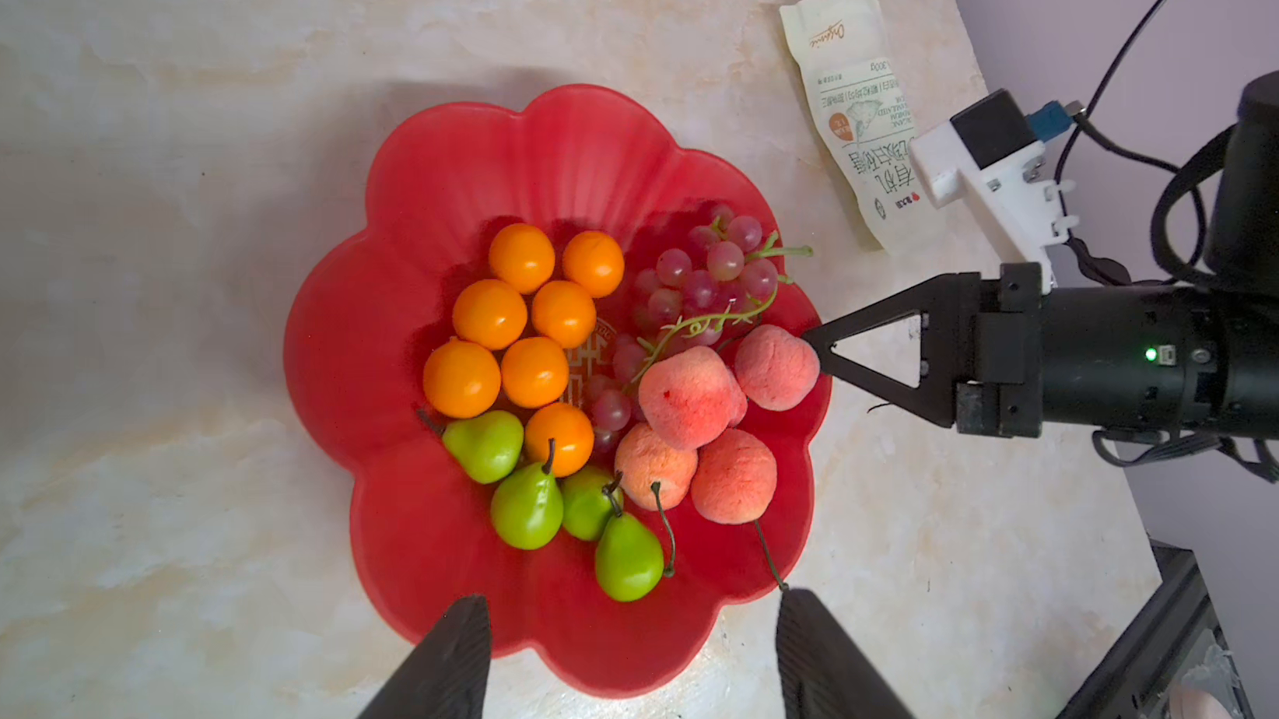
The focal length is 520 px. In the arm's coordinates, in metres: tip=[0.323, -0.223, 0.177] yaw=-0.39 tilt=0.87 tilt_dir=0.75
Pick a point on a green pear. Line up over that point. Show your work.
Green pear: at (525, 500)
Where the gripper would land: (475, 562)
Offset right in the picture ≈ 0.017 m
Offset up in the picture ≈ 0.022 m
Picture right, in the arm's axes = (cos(yaw), sin(yaw)) = (cos(-0.39), sin(-0.39)) = (0.925, -0.380)
Picture up, in the arm's axes = (-sin(yaw), cos(yaw)) = (0.380, 0.925)
Move = offset right × picture right + offset up × picture up = 0.017 × (0.925, -0.380) + 0.022 × (0.380, 0.925) = (0.024, 0.014) m
New position = tip + move = (0.323, -0.223) + (0.024, 0.014) = (0.347, -0.209) m
Distance to move = √(0.024² + 0.014²) = 0.028 m
Already lined up (within 0.02 m)? 0.028 ≥ 0.02, so no
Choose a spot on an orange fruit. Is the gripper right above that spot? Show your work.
Orange fruit: at (463, 377)
Where the gripper would land: (475, 562)
Offset right in the picture ≈ -0.011 m
Offset up in the picture ≈ 0.069 m
Picture right, in the arm's axes = (cos(yaw), sin(yaw)) = (cos(-0.39), sin(-0.39)) = (0.925, -0.380)
Picture up, in the arm's axes = (-sin(yaw), cos(yaw)) = (0.380, 0.925)
Move = offset right × picture right + offset up × picture up = -0.011 × (0.925, -0.380) + 0.069 × (0.380, 0.925) = (0.016, 0.068) m
New position = tip + move = (0.323, -0.223) + (0.016, 0.068) = (0.339, -0.155) m
Distance to move = √(0.016² + 0.068²) = 0.070 m
Lined up (within 0.02 m)? 0.070 ≥ 0.02, so no
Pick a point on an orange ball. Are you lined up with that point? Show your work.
Orange ball: at (536, 367)
Where the gripper would land: (475, 562)
Offset right in the picture ≈ 0.020 m
Offset up in the picture ≈ 0.077 m
Picture right, in the arm's axes = (cos(yaw), sin(yaw)) = (cos(-0.39), sin(-0.39)) = (0.925, -0.380)
Picture up, in the arm's axes = (-sin(yaw), cos(yaw)) = (0.380, 0.925)
Move = offset right × picture right + offset up × picture up = 0.020 × (0.925, -0.380) + 0.077 × (0.380, 0.925) = (0.048, 0.064) m
New position = tip + move = (0.323, -0.223) + (0.048, 0.064) = (0.371, -0.159) m
Distance to move = √(0.048² + 0.064²) = 0.080 m
Lined up (within 0.02 m)? 0.080 ≥ 0.02, so no
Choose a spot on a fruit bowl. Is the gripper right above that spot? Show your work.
Fruit bowl: at (572, 166)
Where the gripper would land: (475, 562)
Offset right in the picture ≈ 0.035 m
Offset up in the picture ≈ 0.176 m
Picture right, in the arm's axes = (cos(yaw), sin(yaw)) = (cos(-0.39), sin(-0.39)) = (0.925, -0.380)
Picture up, in the arm's axes = (-sin(yaw), cos(yaw)) = (0.380, 0.925)
Move = offset right × picture right + offset up × picture up = 0.035 × (0.925, -0.380) + 0.176 × (0.380, 0.925) = (0.099, 0.149) m
New position = tip + move = (0.323, -0.223) + (0.099, 0.149) = (0.422, -0.074) m
Distance to move = √(0.099² + 0.149²) = 0.179 m
Lined up (within 0.02 m)? 0.179 ≥ 0.02, so no
